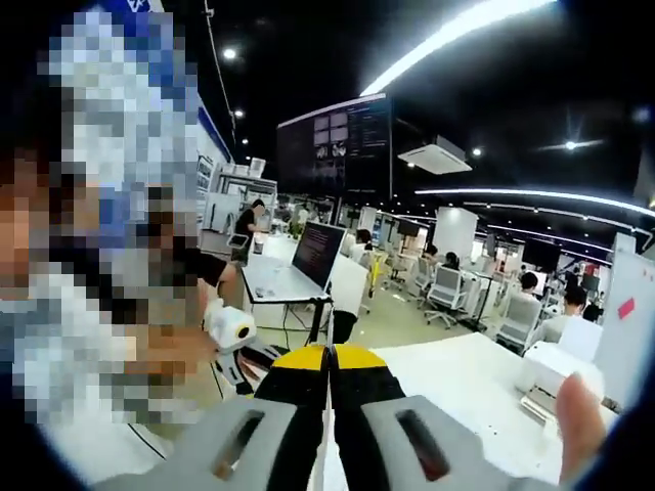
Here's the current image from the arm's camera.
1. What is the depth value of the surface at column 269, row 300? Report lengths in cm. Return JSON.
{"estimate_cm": 63.6}
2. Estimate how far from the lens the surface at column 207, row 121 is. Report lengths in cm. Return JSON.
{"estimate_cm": 256.6}
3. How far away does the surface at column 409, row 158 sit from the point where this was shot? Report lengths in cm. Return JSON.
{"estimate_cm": 312.5}
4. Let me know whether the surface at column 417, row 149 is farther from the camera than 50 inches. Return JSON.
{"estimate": true}
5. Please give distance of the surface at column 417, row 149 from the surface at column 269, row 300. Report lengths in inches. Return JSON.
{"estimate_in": 120.0}
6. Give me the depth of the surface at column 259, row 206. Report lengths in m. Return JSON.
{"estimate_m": 3.597}
